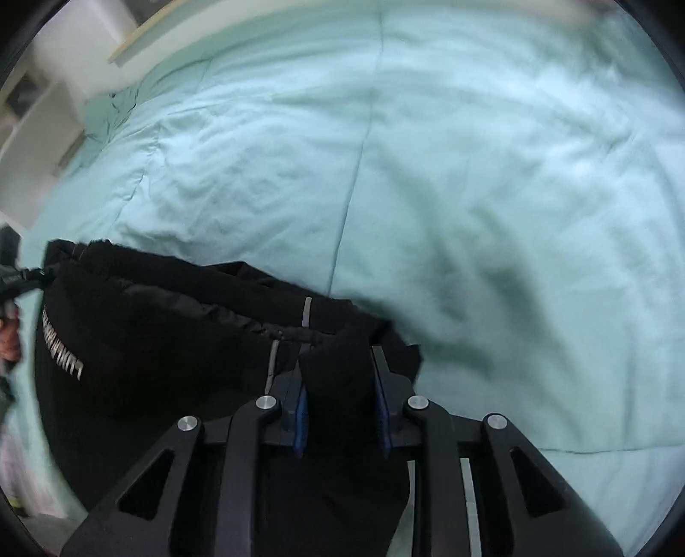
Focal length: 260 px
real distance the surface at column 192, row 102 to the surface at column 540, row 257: 45.7 centimetres
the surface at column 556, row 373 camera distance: 11.9 centimetres
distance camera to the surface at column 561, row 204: 14.0 centimetres
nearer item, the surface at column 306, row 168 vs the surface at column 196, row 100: The surface at column 306, row 168
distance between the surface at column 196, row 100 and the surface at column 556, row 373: 50.6 centimetres
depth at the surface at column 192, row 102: 27.5 centimetres
